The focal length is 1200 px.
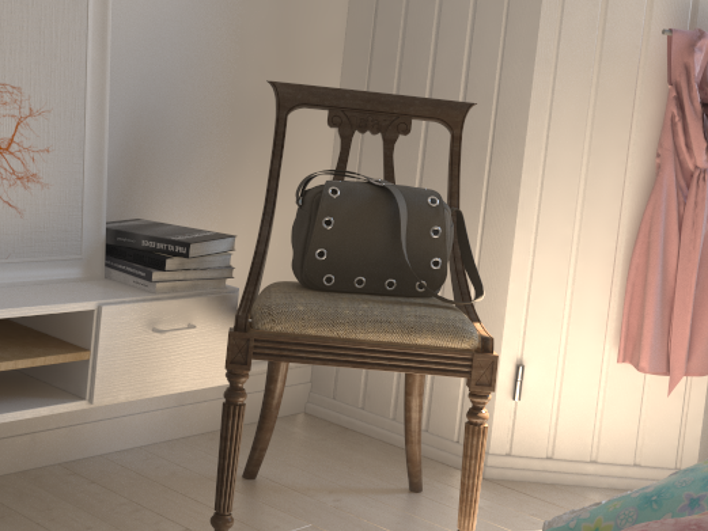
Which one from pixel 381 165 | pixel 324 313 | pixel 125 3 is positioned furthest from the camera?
pixel 381 165

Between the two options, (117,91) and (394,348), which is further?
(117,91)

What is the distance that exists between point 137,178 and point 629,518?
1.91m

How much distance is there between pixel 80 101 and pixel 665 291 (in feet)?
4.63

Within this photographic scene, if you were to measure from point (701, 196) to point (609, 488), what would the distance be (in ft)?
2.43

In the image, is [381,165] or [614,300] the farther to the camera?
[381,165]

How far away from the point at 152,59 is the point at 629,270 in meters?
1.21

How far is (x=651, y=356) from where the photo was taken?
2.81 metres

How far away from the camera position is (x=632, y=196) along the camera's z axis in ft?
9.35

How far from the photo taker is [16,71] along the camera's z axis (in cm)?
233

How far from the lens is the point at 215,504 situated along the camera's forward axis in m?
2.34

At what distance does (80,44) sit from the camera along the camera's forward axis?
2.44 m

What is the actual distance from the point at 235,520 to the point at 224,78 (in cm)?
104

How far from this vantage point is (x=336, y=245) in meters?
2.41

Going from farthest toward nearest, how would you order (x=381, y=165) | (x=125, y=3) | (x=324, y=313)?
(x=381, y=165) → (x=125, y=3) → (x=324, y=313)

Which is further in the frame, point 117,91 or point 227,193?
point 227,193

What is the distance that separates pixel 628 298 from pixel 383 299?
0.71m

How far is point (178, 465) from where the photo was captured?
9.17ft

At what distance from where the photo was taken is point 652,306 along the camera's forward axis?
2.80 meters

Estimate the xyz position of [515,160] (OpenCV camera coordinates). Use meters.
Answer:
(0.38, -0.25, 2.83)

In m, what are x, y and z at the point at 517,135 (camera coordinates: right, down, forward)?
(0.39, -0.31, 2.83)

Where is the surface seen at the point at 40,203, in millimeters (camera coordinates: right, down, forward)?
(-625, -126, 2401)

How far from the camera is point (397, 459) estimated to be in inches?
118
